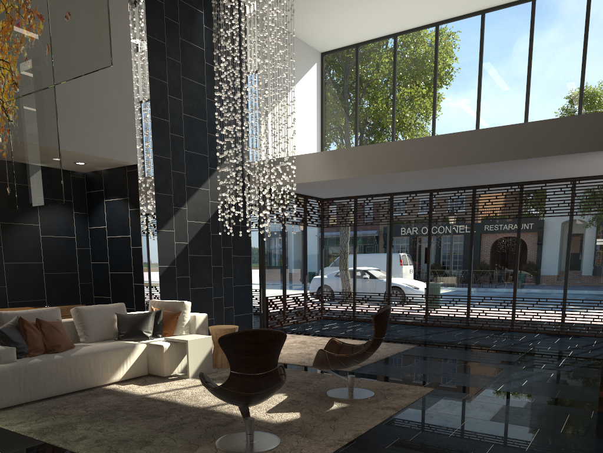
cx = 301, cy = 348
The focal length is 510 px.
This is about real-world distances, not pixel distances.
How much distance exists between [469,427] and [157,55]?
7080 millimetres

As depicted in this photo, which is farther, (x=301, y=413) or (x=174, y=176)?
(x=174, y=176)

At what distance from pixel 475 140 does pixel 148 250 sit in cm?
524

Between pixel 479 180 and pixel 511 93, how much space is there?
5.76 feet

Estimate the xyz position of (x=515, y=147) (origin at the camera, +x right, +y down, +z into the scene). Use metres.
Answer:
(3.10, -2.90, 7.35)

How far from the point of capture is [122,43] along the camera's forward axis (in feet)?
23.4

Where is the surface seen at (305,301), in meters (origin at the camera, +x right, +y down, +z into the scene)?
(0.10, -1.07, 11.47)

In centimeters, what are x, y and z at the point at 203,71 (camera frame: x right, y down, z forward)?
(-163, -459, 843)

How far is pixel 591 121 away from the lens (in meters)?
6.81

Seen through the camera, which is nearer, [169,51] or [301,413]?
[301,413]

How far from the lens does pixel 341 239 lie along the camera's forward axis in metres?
11.7

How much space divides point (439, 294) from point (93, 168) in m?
6.91

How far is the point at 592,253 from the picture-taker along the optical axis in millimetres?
9010

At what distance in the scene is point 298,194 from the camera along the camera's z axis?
1093cm

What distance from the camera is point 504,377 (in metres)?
6.03

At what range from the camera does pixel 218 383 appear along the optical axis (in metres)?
5.76

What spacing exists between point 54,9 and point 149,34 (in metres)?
5.98

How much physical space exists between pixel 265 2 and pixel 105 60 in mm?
6686

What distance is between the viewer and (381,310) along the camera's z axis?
522 cm

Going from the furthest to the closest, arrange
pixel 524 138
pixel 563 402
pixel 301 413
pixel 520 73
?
pixel 520 73
pixel 524 138
pixel 563 402
pixel 301 413

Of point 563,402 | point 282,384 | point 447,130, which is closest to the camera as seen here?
point 282,384

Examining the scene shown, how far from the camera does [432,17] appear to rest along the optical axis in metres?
9.71

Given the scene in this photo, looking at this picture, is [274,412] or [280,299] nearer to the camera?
[274,412]
